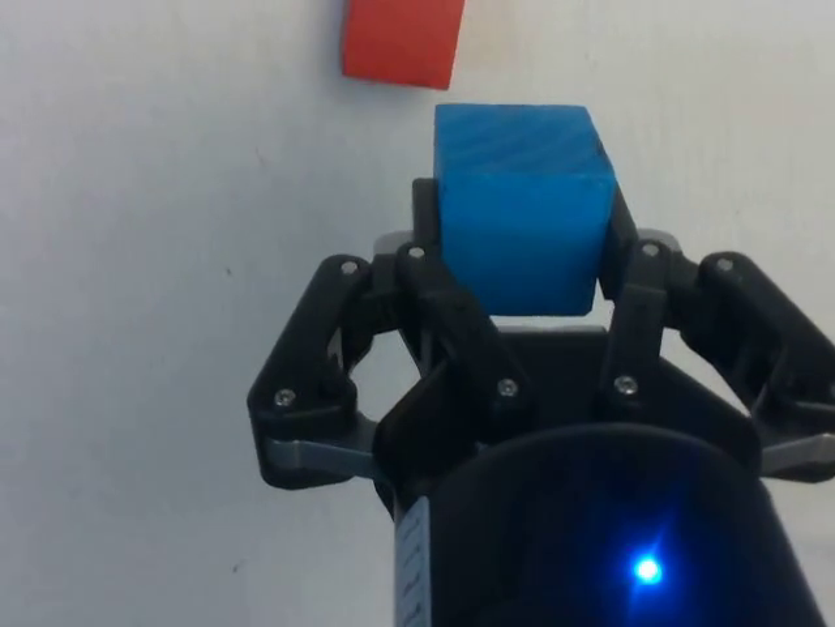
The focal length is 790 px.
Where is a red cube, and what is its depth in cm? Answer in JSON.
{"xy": [401, 42], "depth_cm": 35.1}
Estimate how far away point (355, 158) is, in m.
0.432
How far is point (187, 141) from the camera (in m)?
0.418
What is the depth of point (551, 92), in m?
0.423
